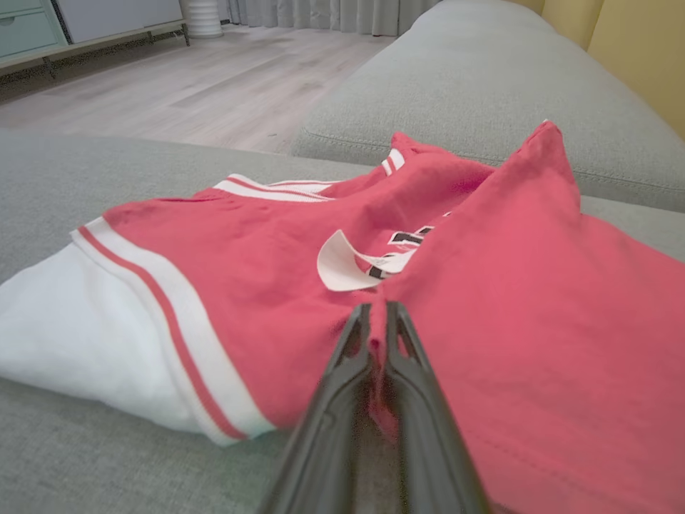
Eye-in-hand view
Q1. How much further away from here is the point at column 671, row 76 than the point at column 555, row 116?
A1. 13.6cm

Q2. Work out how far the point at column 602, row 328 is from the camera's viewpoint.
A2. 11.6cm

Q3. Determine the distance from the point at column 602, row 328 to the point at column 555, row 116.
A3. 42.2cm

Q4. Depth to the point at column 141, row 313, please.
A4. 13.3cm

